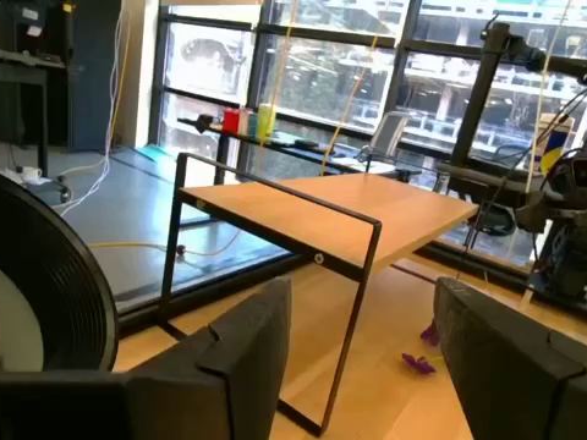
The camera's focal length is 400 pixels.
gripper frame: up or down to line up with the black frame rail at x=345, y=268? down
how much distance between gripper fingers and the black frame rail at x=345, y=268 0.159 meters
